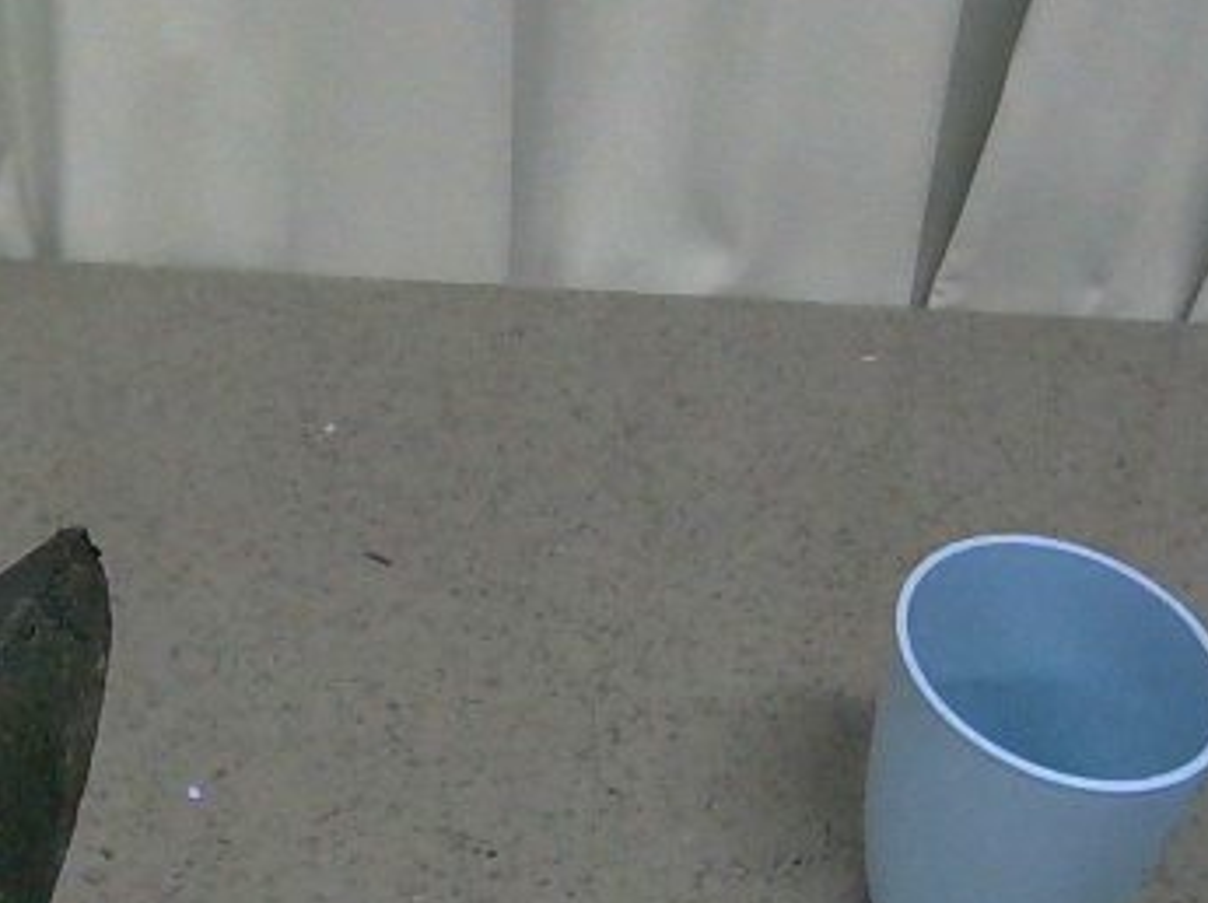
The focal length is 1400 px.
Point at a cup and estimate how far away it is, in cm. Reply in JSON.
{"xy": [1055, 715], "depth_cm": 37.9}
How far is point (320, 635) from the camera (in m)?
0.46
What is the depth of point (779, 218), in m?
0.62
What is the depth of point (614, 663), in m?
0.46
